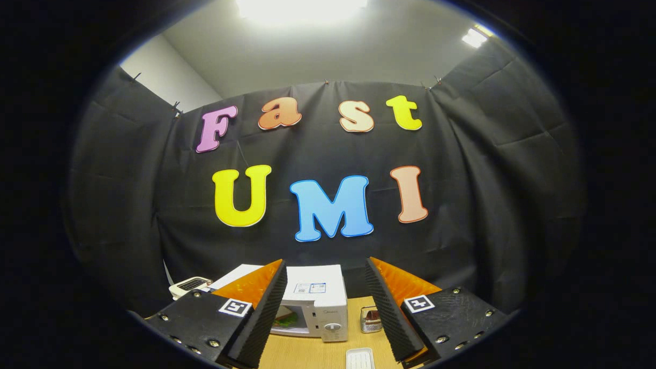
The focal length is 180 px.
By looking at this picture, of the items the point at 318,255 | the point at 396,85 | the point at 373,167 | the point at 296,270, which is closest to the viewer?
the point at 296,270

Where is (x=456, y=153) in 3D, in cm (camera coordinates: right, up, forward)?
(74.1, 20.8, 76.5)

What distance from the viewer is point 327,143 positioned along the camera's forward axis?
0.827 metres

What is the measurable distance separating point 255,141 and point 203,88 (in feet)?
6.295

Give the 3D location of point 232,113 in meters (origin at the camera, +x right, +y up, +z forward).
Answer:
(-0.564, 0.488, 0.825)

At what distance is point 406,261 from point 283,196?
0.682 meters

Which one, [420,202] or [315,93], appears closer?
[420,202]

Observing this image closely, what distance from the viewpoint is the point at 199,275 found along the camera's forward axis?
0.565 meters

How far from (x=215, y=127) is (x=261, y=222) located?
26.75 inches

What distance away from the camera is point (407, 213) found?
756 millimetres

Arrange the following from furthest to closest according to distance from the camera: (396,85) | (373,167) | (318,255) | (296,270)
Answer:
1. (396,85)
2. (373,167)
3. (318,255)
4. (296,270)

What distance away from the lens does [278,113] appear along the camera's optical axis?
84.8 cm

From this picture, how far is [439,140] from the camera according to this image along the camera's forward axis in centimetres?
83.5

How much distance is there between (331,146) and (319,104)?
1.074 ft

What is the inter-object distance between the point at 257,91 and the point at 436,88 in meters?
1.221

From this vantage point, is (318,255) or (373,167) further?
(373,167)

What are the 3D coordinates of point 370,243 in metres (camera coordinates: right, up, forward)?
(0.195, -0.301, 0.722)

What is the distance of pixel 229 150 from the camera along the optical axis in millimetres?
780

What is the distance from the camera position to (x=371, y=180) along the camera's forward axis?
31.32 inches

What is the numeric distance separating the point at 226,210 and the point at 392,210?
0.787 meters

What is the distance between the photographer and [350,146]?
0.829 meters

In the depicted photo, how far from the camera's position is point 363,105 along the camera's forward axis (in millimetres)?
899
